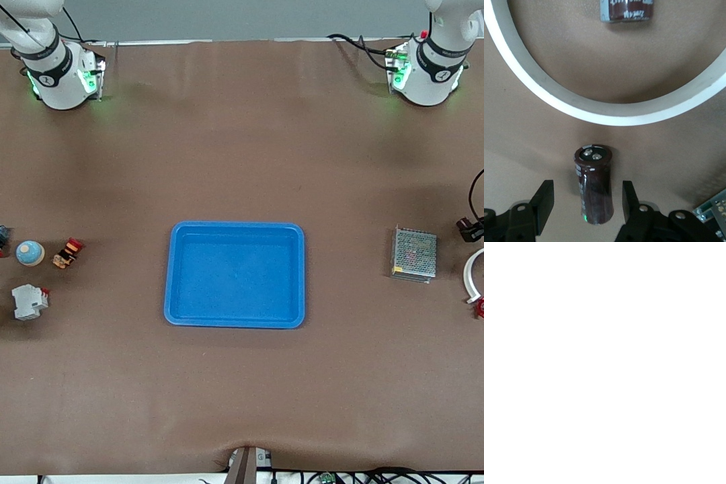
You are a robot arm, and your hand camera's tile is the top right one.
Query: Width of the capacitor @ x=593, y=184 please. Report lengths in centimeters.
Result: 2.5
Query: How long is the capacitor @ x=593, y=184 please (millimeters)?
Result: 65
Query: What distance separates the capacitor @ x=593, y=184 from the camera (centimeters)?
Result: 14.4
